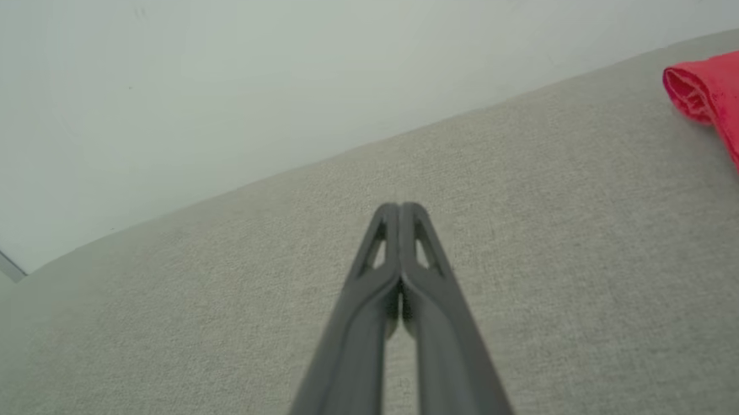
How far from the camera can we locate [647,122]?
0.29 metres

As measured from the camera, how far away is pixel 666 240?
21.2 centimetres

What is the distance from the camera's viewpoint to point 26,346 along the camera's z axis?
1.421ft

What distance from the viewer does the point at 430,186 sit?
0.34 metres

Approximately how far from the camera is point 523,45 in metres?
0.58

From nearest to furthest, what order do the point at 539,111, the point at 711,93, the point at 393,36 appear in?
the point at 711,93
the point at 539,111
the point at 393,36

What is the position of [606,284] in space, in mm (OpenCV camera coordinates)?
(123, 40, 208)

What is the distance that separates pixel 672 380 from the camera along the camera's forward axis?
0.17 m

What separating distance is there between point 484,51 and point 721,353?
1.724 feet

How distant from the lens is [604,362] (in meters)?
0.18

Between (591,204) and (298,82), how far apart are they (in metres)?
0.53

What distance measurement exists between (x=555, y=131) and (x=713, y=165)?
0.390 feet

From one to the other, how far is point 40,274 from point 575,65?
876mm

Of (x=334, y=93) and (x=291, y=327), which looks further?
(x=334, y=93)

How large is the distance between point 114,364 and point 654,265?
0.38 metres

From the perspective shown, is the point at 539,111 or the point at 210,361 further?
the point at 539,111

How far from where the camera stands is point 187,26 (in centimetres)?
64.0

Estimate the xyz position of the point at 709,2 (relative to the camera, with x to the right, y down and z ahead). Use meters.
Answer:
(0.467, -0.283, 0.515)

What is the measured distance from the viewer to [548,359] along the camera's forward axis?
19.2cm

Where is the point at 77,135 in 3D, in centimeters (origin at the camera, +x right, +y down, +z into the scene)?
(-54.6, -13.6, 78.8)

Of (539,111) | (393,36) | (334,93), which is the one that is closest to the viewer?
(539,111)

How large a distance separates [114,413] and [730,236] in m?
0.39

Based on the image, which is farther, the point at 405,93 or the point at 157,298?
the point at 405,93
